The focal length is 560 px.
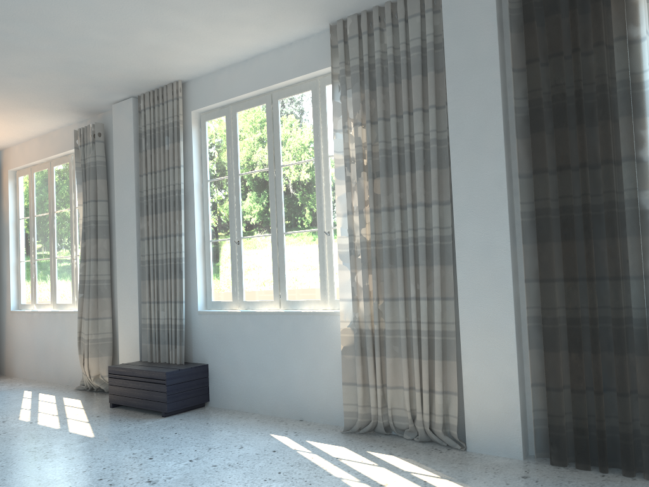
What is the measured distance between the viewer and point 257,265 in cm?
522

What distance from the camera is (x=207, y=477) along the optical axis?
3467 mm

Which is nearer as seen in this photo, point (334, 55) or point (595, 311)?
point (595, 311)

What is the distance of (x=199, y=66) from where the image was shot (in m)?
5.31

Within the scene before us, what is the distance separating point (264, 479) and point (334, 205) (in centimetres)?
223

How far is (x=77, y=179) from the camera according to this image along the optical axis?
21.7 ft

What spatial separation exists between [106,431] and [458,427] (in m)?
2.86

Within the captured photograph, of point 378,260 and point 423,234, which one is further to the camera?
point 378,260

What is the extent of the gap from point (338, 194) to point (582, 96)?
1866 millimetres

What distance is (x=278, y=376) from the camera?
4.91m

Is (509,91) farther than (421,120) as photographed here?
No

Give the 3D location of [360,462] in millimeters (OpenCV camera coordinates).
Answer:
(234, 1362, 3614)

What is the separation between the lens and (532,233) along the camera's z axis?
3603mm

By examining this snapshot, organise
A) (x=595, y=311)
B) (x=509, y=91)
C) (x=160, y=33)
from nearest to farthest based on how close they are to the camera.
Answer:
(x=595, y=311)
(x=509, y=91)
(x=160, y=33)

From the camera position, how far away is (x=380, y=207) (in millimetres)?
4263

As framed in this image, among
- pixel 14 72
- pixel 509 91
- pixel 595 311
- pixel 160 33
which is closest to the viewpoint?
pixel 595 311

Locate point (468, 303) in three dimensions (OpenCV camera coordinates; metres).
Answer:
(0.96, 0.35, 3.75)

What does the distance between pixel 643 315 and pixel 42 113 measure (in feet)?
20.9

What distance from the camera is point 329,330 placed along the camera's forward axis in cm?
458

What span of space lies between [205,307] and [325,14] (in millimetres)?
2964

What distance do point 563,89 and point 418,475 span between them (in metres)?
2.47

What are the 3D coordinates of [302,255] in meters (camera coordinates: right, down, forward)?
(-0.20, 0.04, 4.90)

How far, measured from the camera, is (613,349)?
10.9ft
